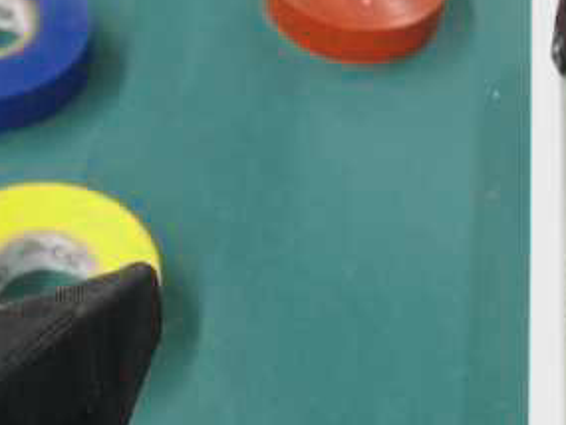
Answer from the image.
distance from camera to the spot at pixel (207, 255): 422 mm
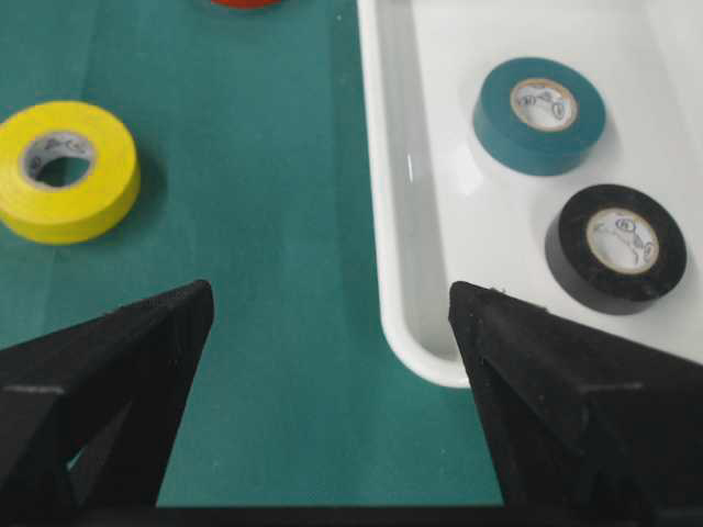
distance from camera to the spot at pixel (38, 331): 313 mm
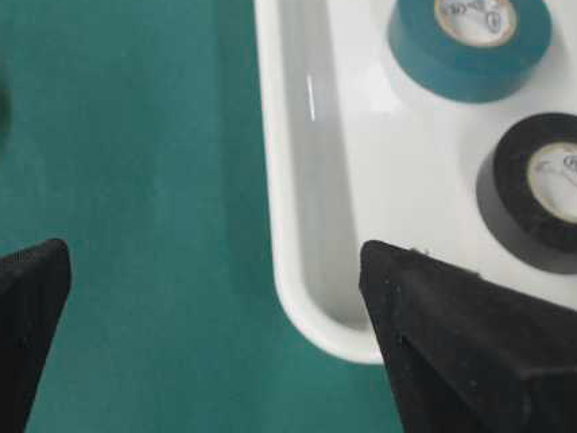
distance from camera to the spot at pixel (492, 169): 359 mm
